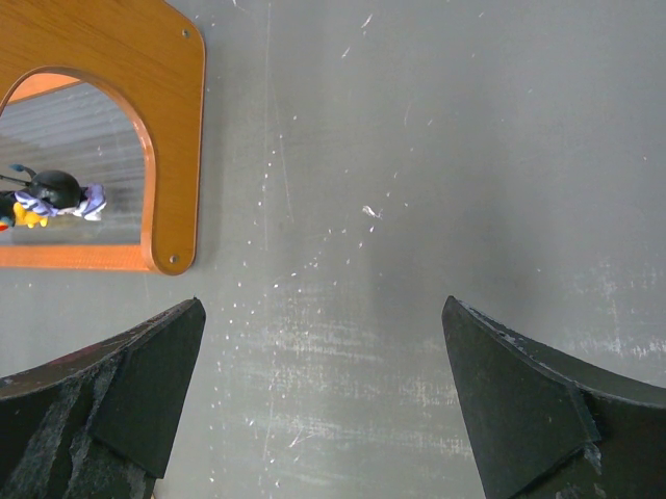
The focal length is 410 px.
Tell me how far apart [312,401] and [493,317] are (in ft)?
0.400

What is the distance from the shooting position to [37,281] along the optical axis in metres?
0.405

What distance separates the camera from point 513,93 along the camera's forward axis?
0.699 ft

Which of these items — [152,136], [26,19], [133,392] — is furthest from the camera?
[152,136]

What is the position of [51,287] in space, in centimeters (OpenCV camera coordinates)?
(-27.5, 3.4, 39.4)

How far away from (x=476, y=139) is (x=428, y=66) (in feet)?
0.178

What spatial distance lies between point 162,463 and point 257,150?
0.217m

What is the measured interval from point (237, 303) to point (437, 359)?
0.142 meters

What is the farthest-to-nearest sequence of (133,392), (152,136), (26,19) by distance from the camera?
(152,136) → (26,19) → (133,392)

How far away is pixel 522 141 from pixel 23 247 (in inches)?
16.87

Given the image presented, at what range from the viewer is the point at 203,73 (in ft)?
1.017

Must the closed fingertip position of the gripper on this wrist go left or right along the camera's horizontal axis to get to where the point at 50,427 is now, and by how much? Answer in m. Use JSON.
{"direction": "left", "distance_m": 0.044}

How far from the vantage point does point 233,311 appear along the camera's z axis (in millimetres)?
288

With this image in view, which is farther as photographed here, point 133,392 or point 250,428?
point 250,428

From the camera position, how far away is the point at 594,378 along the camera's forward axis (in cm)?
7.9

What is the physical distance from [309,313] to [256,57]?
0.614ft

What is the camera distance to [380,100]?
0.247m

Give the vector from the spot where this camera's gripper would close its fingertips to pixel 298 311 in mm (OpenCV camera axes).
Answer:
(-19, 18, 115)

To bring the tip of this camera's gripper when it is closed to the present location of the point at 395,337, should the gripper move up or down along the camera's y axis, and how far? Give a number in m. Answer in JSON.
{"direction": "down", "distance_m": 0.028}

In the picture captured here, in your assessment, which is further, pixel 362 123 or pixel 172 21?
pixel 172 21

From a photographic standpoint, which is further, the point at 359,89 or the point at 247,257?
the point at 247,257

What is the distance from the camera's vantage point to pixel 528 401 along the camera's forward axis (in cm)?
8.8

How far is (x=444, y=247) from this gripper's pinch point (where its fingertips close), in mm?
102

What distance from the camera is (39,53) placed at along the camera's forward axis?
8.19 inches

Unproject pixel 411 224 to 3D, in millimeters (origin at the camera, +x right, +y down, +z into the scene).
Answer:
(45, -17, 234)

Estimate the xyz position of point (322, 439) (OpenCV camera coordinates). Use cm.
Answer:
(-0.7, 11.5, 25.1)

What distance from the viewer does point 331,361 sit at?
25.2cm
